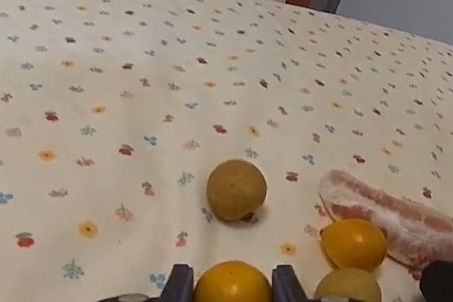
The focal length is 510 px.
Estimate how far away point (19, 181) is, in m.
0.20
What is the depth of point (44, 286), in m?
0.17
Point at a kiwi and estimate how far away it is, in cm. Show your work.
Location: (236, 182)
Opposite edges: (208, 205), (261, 173)
Size in the image = √((261 − 208)² + (205 − 173)²) = 62 px
Real size ≈ 2.7 cm
Depth = focal length × real size ÷ size in the image = 510 × 2.7 ÷ 62 = 22.2 cm
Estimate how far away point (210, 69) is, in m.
0.33
